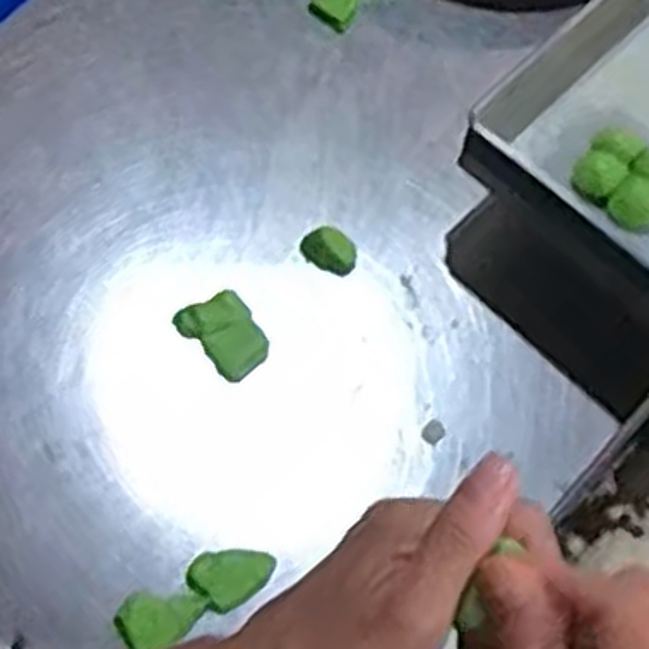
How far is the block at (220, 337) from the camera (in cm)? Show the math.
Opposite edges: (188, 305), (250, 375)
True span: about 7.0 cm
Apparent span = sqrt((250 - 188)^2 + (375 - 305)^2) = 94 px
Focal length: about 1070 px
Distance = focal length * true span / apparent span = 1070 * 7.0 / 94 = 79.7 cm
